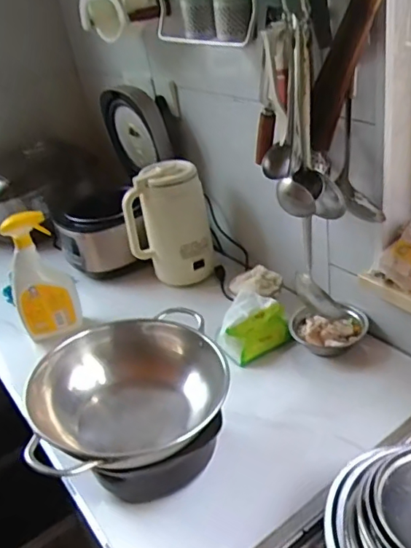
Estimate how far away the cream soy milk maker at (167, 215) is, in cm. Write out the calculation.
Edge pixels: (157, 161), (181, 286)
Physical span ≈ 29.4 cm
Span in the image = √((181 - 157)² + (286 - 161)²) = 127 px
Focal length ≈ 540 px
Distance from the camera = focal length × physical span / span in the image = 540 × 29.4 / 127 = 125.0 cm
